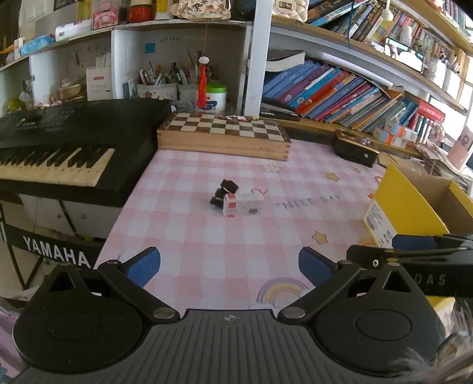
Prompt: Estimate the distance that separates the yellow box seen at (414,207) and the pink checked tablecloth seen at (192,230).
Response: 305 millimetres

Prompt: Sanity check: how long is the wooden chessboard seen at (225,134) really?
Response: 279 millimetres

